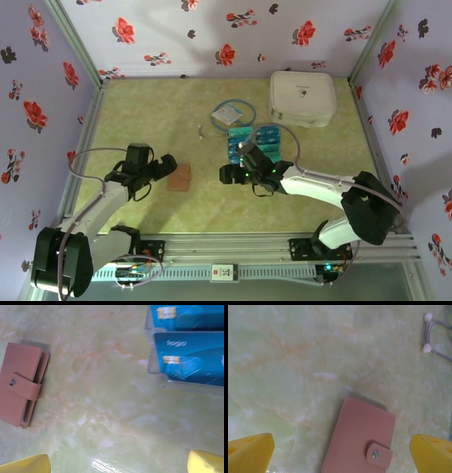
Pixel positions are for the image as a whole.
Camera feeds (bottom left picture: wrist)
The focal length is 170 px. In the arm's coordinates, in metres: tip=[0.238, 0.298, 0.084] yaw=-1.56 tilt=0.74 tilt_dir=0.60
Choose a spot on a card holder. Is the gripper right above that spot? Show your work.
Card holder: pixel (17, 384)
Spot straight below the gripper: (154, 444)
Offset right in the image ≈ -0.167 m
Offset up in the image ≈ 0.071 m
Image right, in the arm's axes = (cos(yaw), sin(yaw)) = (cos(-1.56), sin(-1.56)) = (0.011, -1.000)
Image up, in the arm's axes = (-sin(yaw), cos(yaw)) = (1.000, 0.011)
Move = offset right · image right + offset up · image up = -0.167 · (0.011, -1.000) + 0.071 · (1.000, 0.011) = (0.069, 0.168) m
New position = tip + move = (0.238, 0.298) + (0.069, 0.168) = (0.307, 0.466) m
Length of the move = √(0.069² + 0.168²) = 0.182 m
Lined up (within 0.02 m)? 0.182 ≥ 0.02, so no
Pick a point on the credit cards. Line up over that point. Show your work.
Credit cards: pixel (206, 358)
Spot straight below the gripper: (154, 444)
Offset right in the image ≈ 0.049 m
Offset up in the image ≈ 0.060 m
Image right, in the arm's axes = (cos(yaw), sin(yaw)) = (cos(-1.56), sin(-1.56)) = (0.011, -1.000)
Image up, in the arm's axes = (-sin(yaw), cos(yaw)) = (1.000, 0.011)
Move = offset right · image right + offset up · image up = 0.049 · (0.011, -1.000) + 0.060 · (1.000, 0.011) = (0.061, -0.048) m
New position = tip + move = (0.238, 0.298) + (0.061, -0.048) = (0.299, 0.250) m
Length of the move = √(0.061² + (-0.048)²) = 0.078 m
Lined up before moving (within 0.02 m)? 0.078 ≥ 0.02, so no
